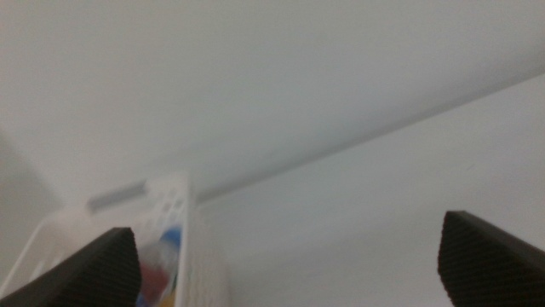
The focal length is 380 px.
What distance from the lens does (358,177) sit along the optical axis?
0.58m

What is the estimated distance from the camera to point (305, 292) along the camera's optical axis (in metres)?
0.45

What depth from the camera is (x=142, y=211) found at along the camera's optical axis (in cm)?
45.4

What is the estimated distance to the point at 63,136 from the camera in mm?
560

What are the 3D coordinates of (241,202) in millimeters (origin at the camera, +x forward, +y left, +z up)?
(625, 57, -76)

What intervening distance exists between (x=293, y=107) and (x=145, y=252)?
0.32 metres

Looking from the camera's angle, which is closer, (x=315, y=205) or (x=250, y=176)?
(x=315, y=205)

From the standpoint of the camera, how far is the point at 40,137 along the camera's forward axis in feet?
1.82

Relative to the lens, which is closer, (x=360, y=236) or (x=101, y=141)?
(x=360, y=236)

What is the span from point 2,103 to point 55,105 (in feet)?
0.21

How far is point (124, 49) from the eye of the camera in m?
0.51

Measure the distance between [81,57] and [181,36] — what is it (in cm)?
13.4

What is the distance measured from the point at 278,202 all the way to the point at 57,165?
33.7cm

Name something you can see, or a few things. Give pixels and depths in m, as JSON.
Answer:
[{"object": "dustbin", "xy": [192, 247], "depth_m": 0.373}]

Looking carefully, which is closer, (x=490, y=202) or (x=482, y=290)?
(x=482, y=290)

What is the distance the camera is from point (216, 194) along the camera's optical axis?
0.68 m

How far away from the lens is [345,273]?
45.3 centimetres

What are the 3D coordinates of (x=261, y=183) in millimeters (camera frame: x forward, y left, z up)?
(646, 25, -47)
